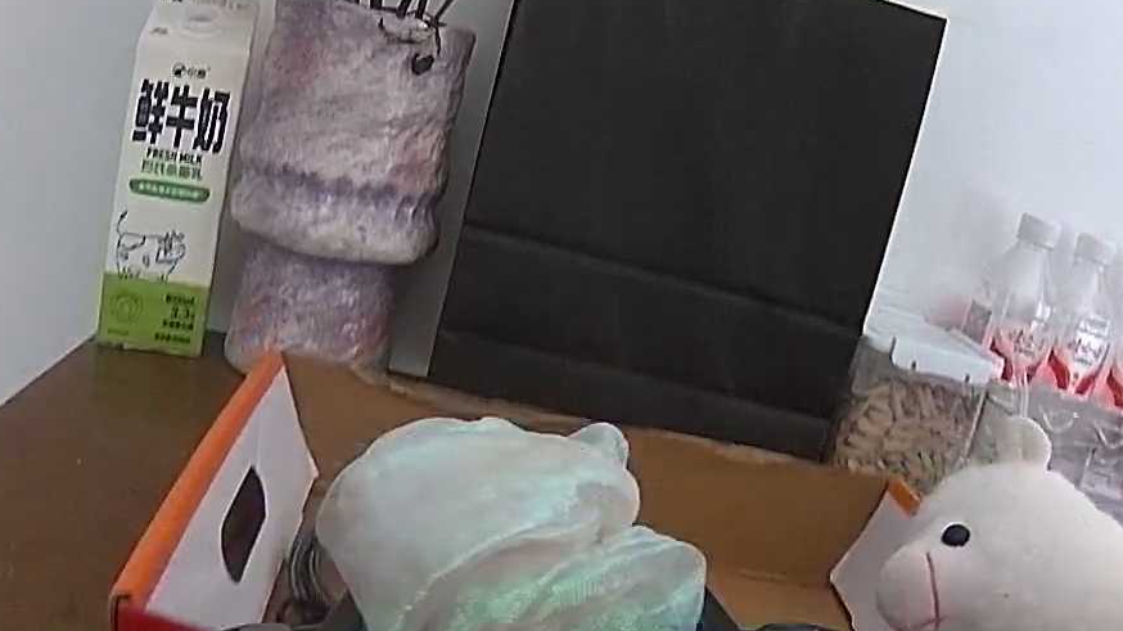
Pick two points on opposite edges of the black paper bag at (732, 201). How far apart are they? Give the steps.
Real size ~ 24.5 cm
Opposite edges: (478, 140), (888, 239)
Size in the image = sqrt((888 - 478)**2 + (239 - 140)**2) = 422 px
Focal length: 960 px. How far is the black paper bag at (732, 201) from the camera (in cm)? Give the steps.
Distance = focal length * real size / size in the image = 960 * 24.5 / 422 = 55.7 cm
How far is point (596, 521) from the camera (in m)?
0.125
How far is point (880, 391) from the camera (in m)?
0.576
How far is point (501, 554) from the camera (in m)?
0.118
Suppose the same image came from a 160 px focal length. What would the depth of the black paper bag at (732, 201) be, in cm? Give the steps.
Distance = focal length * real size / size in the image = 160 * 24.5 / 422 = 9.3 cm
